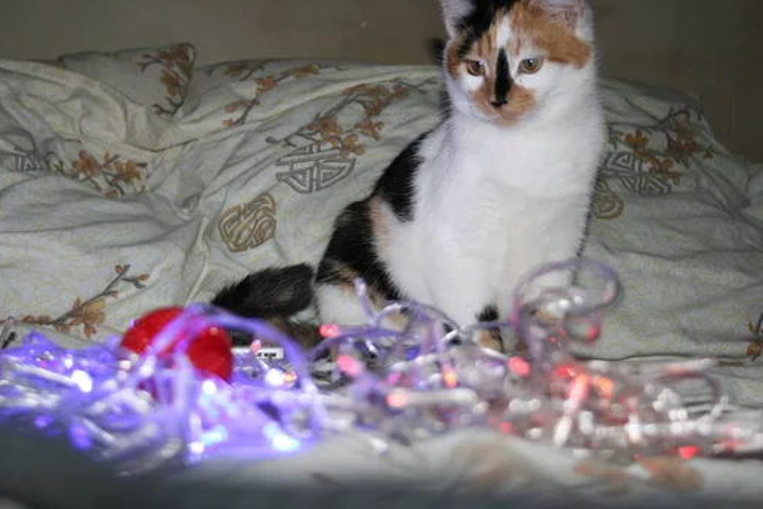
How far is the cat at (x=468, y=170) away from the red ball ornament at (x=197, y=349)?
1: 15.4 centimeters
2: 141.8 centimeters
3: 32.3 centimeters
4: 67.7 centimeters
-> 3
Depth estimate for the red ball ornament at (x=197, y=349), please.
1: 34.1 centimeters
2: 70.2 centimeters
3: 23.8 centimeters
4: 48.9 centimeters
-> 2
Depth ordering question: the spot at pixel (x=524, y=116) in front of the spot at pixel (x=224, y=187) relative to the camera?
1: No
2: Yes
-> 2
